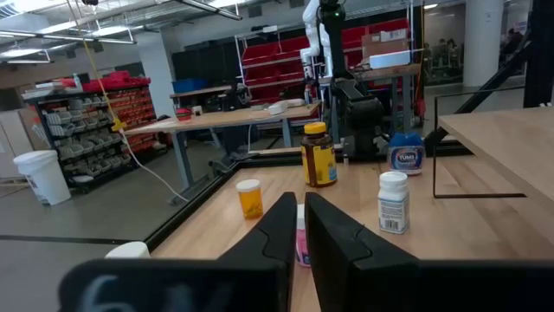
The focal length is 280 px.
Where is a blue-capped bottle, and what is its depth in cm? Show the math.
Position in the image: (407, 147)
Edges: (388, 153), (424, 153)
Size in pixels = 424 - 388 = 36 px
Physical size ≈ 7.4 cm
Depth = focal length × physical size / size in pixels = 280 × 7.4 / 36 = 57.6 cm
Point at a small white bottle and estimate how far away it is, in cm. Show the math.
Position in the image: (393, 180)
Edges: (393, 172), (393, 232)
Size in pixels = 232 - 172 = 60 px
Physical size ≈ 9.3 cm
Depth = focal length × physical size / size in pixels = 280 × 9.3 / 60 = 43.4 cm
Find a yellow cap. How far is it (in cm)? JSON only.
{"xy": [316, 128], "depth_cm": 61.7}
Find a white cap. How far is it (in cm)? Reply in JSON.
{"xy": [247, 185], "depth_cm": 52.1}
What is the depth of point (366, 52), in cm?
295.3
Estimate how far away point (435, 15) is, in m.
4.756
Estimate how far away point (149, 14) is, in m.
5.079
